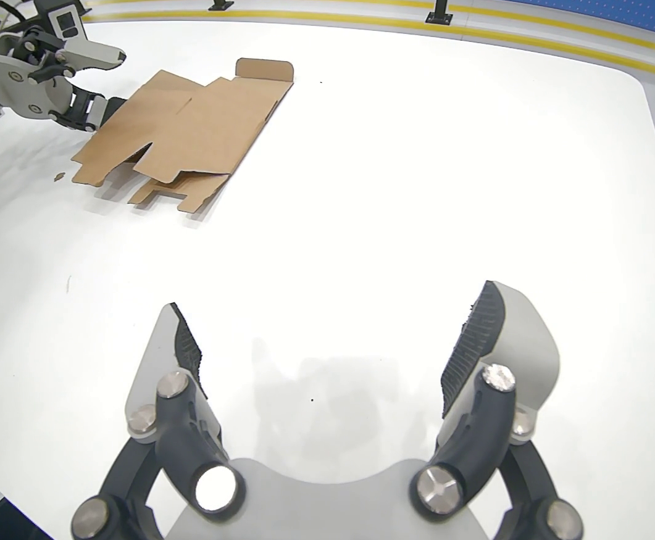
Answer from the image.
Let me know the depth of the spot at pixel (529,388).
About 7.5 cm.
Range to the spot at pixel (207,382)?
About 19.9 cm.
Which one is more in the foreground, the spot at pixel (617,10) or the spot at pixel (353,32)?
The spot at pixel (353,32).
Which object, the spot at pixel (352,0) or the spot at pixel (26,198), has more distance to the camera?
The spot at pixel (352,0).
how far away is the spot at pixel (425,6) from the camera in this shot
About 173.5 cm.
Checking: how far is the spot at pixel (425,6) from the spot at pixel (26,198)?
About 228.9 cm.
